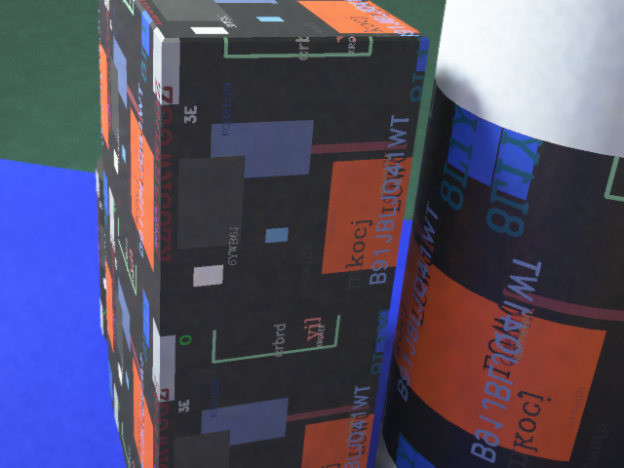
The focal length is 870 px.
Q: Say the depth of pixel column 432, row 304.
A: Roughly 9.2 inches from the viewpoint.
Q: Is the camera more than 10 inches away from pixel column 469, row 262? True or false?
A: False.
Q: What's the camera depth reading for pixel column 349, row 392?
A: I'd say 9.6 inches.
